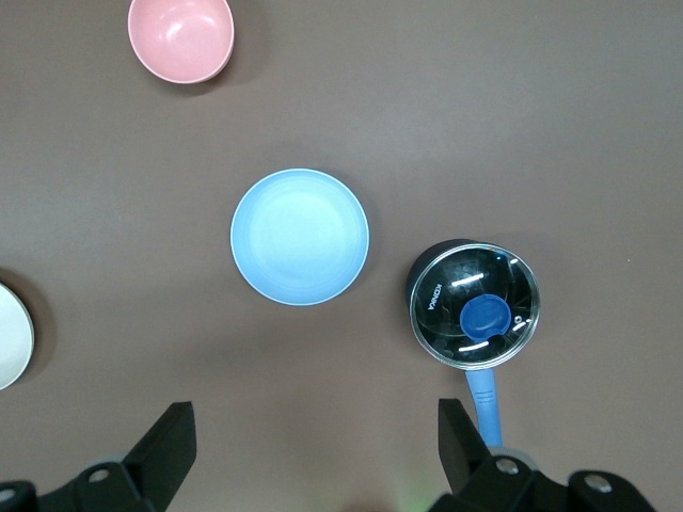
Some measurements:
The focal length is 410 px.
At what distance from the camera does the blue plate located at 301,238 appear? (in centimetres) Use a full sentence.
The distance between the lens and the blue plate located at 301,238 is 61.6 centimetres.
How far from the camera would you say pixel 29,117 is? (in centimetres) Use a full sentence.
The estimated depth of pixel 29,117 from the camera is 60.0 centimetres.
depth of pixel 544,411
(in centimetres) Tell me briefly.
The camera is separated from pixel 544,411 by 65.3 centimetres.
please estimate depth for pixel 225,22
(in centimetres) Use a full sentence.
From where the picture was taken, pixel 225,22 is about 54.9 centimetres away.
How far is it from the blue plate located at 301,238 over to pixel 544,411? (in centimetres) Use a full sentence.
The actual distance between the blue plate located at 301,238 and pixel 544,411 is close to 47.2 centimetres.
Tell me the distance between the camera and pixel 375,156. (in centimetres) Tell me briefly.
Pixel 375,156 lies at roughly 59.9 centimetres from the camera.
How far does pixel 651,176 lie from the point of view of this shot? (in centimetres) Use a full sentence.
Seen from the camera, pixel 651,176 lies at a depth of 59.2 centimetres.
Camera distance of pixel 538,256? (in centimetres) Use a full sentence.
From the viewpoint of this photo, pixel 538,256 is 61.5 centimetres away.
